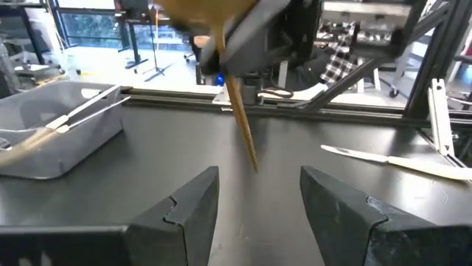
For the white-handled knife near x=450, y=172, what's the left/right correction for the gripper, in centimeters? No need to be exact. Reply in plain English.

In the left-right direction, the white-handled knife near x=450, y=172 is displaced from the claw by 31 centimeters right.

If the end effector travels 40 centimeters straight along where it's pointed, does it stop short of the white-handled knife near x=450, y=172? Reply YES or NO.

NO

